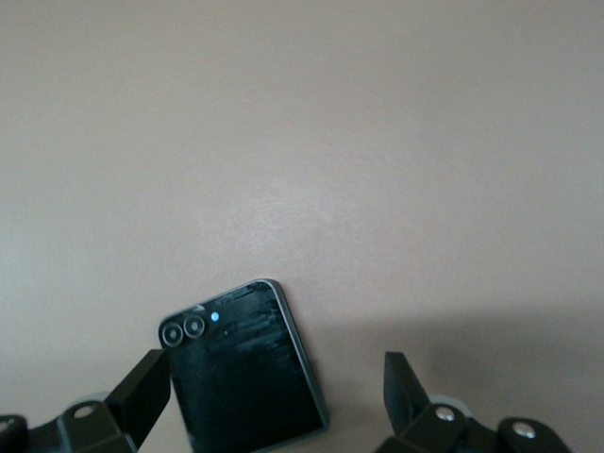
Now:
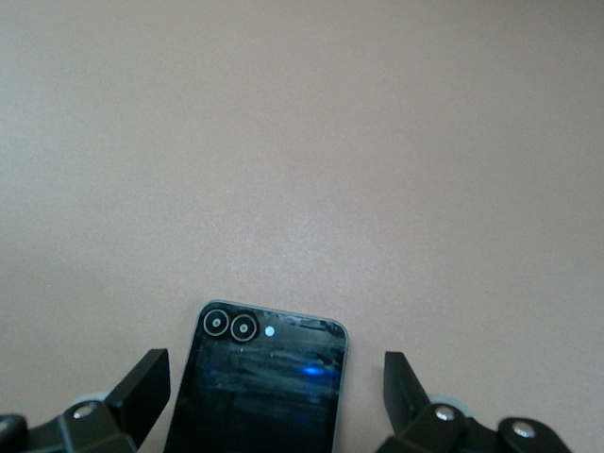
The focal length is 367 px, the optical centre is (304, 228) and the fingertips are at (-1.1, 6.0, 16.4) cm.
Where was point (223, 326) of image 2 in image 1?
[179, 334]
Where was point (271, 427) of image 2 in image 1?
[252, 383]
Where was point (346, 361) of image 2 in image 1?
[285, 307]
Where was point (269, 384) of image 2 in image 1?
[236, 354]
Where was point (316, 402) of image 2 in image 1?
[275, 346]
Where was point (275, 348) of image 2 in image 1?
[225, 326]
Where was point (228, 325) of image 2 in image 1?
[182, 330]
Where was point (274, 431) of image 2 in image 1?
[258, 387]
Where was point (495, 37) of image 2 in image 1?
out of view
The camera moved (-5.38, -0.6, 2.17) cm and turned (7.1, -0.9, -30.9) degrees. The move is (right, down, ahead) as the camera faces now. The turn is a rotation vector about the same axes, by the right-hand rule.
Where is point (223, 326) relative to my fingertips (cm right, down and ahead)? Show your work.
In image 1: (179, 334)
Lens distortion: small
With the camera's turn undone = (179, 334) rotated by (-7.1, 0.9, 30.9) degrees = (132, 301)
Disparity in x = 132 − 223 = -91 px
Pixels from centre = 132 − 304 = -172 px
Depth = (focal length × move right − pixels from centre × move ahead) / disparity = (367 × (-5.38) − (-172) × 2.17) / (-91) = (-1974.46 − (-373.24)) / (-91) = -1601.22 / (-91) = 17.6 cm
Right of the camera = (x − centre x) × depth / focal length = (223 − 304) × 17.6 / 367 = -3.9 cm
Down from the camera = (y − centre y) × depth / focal length = (326 − 228) × 17.6 / 367 = 4.7 cm
Offset = (right, down, depth) − fingertips = (-3.9, 4.7, 17.6) − (-1.1, 6.0, 16.4) = (-2.8, -1.3, 1.2) cm
Between the fingers? maybe
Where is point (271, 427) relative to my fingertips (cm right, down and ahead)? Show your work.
In image 1: (252, 383)
Lens distortion: small
With the camera's turn undone = (252, 383) rotated by (-7.1, 0.9, 30.9) degrees = (167, 386)
Disparity in x = 167 − 271 = -104 px
Pixels from centre = 167 − 304 = -137 px
Depth = (focal length × move right − pixels from centre × move ahead) / disparity = (367 × (-5.38) − (-137) × 2.17) / (-104) = (-1974.46 − (-297.29)) / (-104) = -1677.17 / (-104) = 16.1 cm
Right of the camera = (x − centre x) × depth / focal length = (271 − 304) × 16.1 / 367 = -1.4 cm
Down from the camera = (y − centre y) × depth / focal length = (427 − 228) × 16.1 / 367 = 8.7 cm
Offset = (right, down, depth) − fingertips = (-1.4, 8.7, 16.1) − (-1.1, 6.0, 16.4) = (-0.3, 2.7, -0.3) cm
Between the fingers? no
